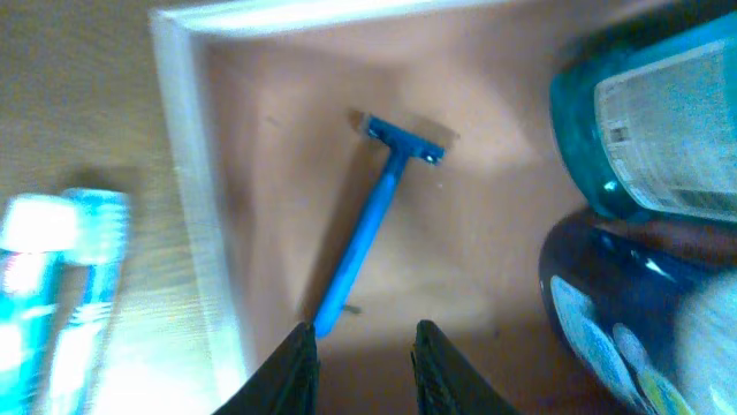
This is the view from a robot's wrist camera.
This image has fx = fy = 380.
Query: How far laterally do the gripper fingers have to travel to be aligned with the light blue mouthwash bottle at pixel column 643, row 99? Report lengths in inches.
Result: right: 4 in
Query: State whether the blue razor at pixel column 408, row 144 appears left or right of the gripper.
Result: right
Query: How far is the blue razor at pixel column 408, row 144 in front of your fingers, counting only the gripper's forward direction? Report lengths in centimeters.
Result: 12 cm
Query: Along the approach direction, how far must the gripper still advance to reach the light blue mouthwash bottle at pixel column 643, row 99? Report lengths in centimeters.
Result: 6 cm
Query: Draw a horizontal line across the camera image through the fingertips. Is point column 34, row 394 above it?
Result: no
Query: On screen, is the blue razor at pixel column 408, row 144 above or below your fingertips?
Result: above
